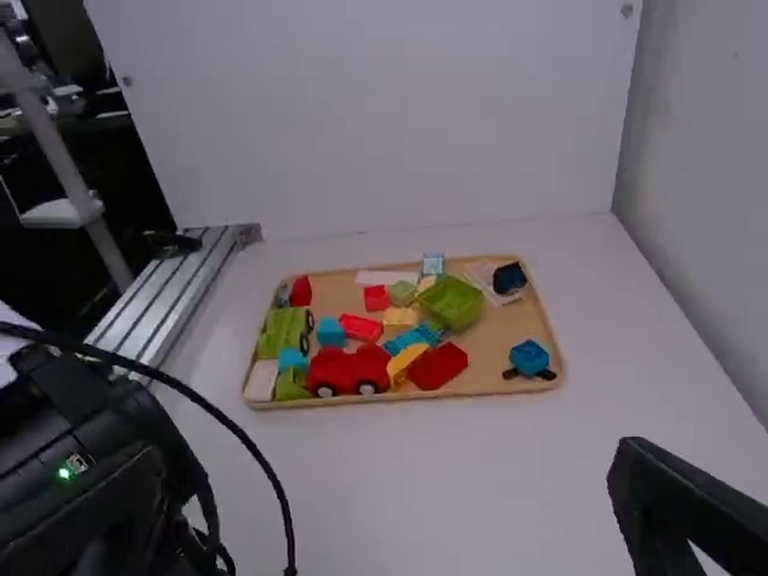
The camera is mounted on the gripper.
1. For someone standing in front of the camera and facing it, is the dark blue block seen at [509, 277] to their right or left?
left
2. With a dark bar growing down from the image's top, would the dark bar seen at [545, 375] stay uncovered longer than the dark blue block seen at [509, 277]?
yes
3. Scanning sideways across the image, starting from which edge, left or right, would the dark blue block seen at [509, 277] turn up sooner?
right
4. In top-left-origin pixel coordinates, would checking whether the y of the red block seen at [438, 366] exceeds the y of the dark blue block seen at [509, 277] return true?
yes
